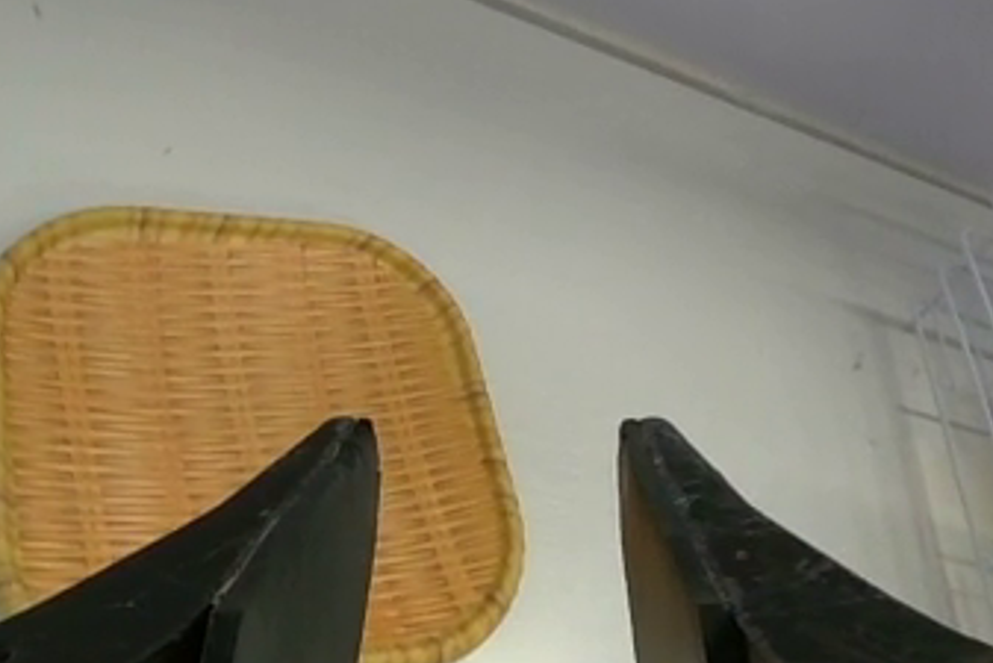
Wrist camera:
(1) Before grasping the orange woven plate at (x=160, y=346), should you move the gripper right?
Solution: no
